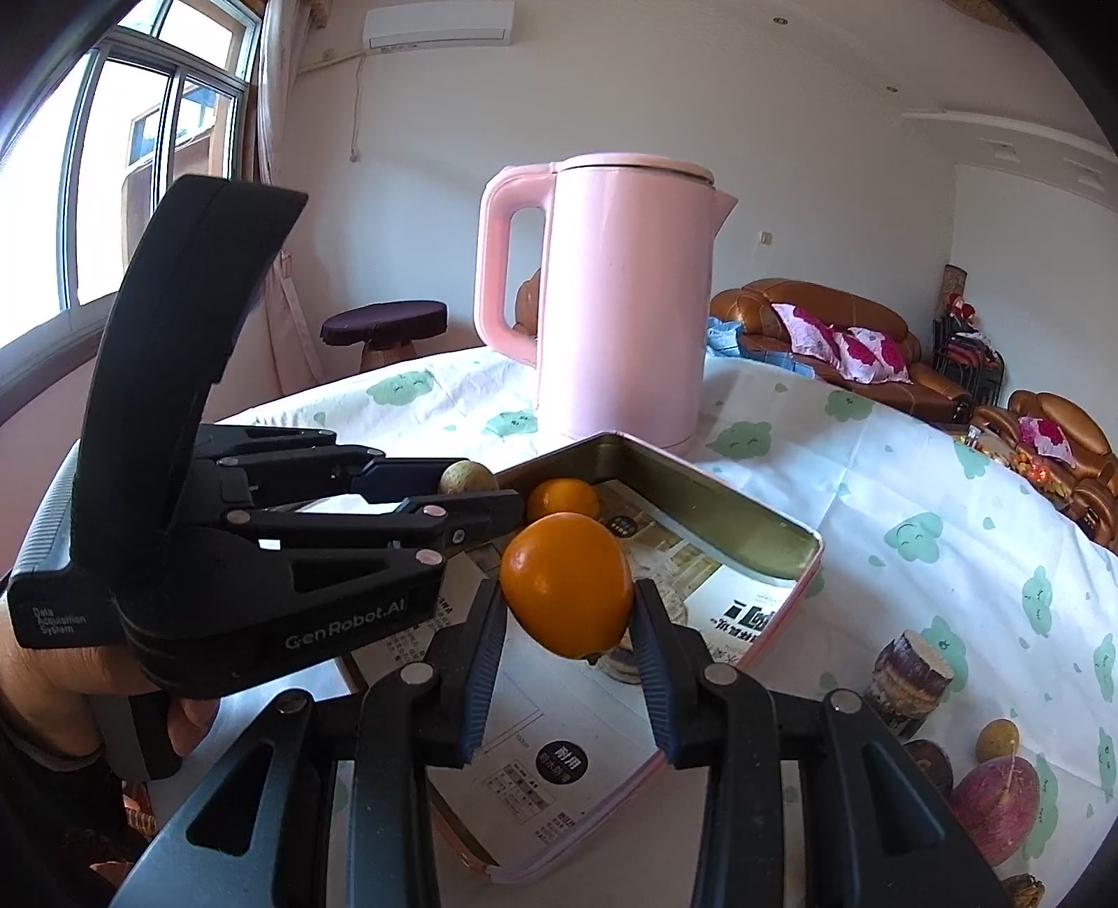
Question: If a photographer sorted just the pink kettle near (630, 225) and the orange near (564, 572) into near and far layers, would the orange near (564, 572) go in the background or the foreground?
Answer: The foreground

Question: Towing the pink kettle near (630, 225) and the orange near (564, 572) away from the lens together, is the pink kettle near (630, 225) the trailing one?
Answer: No

